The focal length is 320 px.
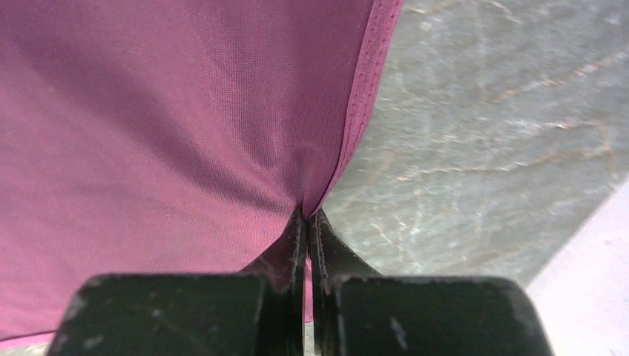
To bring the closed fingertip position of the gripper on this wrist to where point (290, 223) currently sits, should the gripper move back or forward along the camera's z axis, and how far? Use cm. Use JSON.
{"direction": "back", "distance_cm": 2.8}

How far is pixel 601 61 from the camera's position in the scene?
11.8 cm

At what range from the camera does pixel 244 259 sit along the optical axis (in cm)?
17.0

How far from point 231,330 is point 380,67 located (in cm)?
9.8

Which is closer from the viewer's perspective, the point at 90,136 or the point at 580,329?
the point at 90,136

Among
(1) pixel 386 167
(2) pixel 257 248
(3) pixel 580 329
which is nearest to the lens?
(1) pixel 386 167

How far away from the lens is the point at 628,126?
143 millimetres

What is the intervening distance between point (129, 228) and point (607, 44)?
0.202 m

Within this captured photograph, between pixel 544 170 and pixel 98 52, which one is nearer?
pixel 98 52

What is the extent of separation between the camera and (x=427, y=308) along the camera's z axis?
32mm

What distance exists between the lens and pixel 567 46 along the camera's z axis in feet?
0.366

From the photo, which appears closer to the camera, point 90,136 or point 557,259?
point 90,136

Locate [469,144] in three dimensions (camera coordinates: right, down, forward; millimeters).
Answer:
(67, -15, 137)

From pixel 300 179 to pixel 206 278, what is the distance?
0.101 meters

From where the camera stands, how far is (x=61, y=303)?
17.4 cm

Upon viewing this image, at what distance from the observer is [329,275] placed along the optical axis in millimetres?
76

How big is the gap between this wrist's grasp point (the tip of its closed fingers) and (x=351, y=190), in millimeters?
23

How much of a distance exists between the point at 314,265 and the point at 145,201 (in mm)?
87

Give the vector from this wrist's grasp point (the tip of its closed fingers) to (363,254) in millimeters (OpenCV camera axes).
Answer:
(31, 27, 36)

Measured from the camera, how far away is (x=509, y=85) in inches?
4.70

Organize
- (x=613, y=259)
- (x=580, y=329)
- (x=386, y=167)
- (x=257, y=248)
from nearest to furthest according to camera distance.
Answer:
(x=386, y=167) → (x=257, y=248) → (x=613, y=259) → (x=580, y=329)

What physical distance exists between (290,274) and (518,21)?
0.351 ft

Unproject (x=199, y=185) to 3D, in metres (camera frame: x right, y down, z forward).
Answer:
(-0.046, 0.003, 0.132)

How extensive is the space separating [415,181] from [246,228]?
8.3 cm

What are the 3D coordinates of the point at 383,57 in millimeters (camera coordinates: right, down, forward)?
(23, -40, 105)

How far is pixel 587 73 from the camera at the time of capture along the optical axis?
120 mm

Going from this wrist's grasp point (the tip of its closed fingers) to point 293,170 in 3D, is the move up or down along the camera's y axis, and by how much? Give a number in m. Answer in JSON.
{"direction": "up", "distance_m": 0.020}
